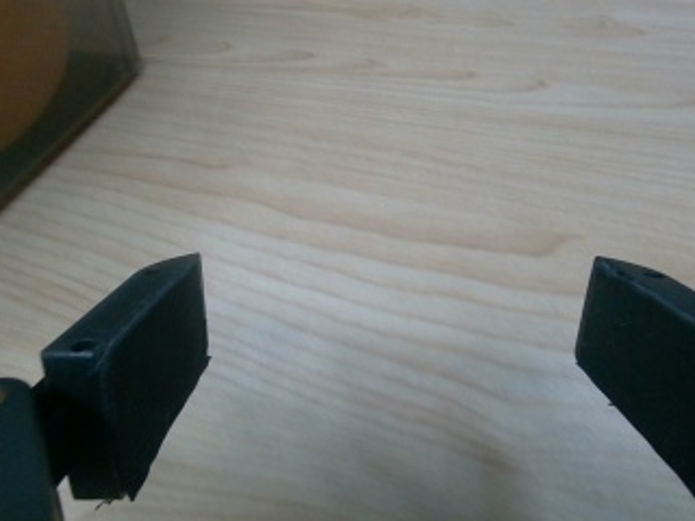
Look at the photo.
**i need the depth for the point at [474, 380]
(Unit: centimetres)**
~13.1 centimetres.

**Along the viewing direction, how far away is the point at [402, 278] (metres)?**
~0.154 metres.

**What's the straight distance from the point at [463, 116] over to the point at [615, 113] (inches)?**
~2.6 inches.

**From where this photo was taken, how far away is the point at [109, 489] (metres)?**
~0.067 metres.

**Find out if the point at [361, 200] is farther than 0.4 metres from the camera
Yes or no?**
No.

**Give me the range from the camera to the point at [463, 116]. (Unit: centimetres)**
~20.9 centimetres.

